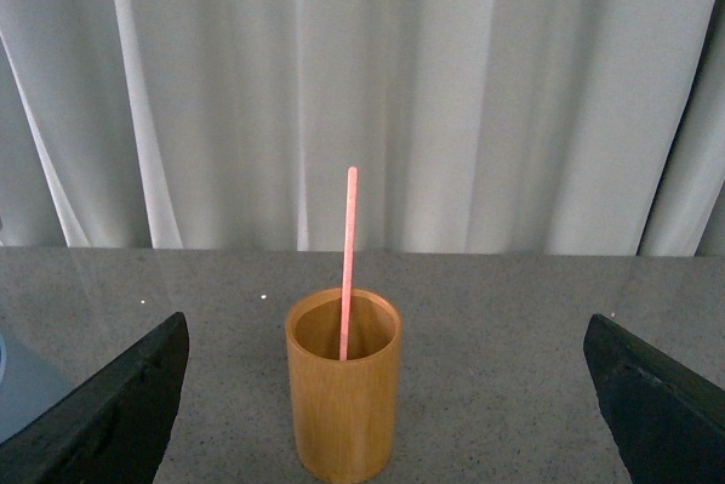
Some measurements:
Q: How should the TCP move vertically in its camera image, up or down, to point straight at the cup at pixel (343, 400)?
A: down
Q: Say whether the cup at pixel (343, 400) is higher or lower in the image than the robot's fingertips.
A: lower
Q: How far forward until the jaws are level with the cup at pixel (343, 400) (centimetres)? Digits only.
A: 13.9
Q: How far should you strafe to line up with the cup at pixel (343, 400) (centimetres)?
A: left 0.5
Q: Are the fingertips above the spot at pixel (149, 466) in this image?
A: yes
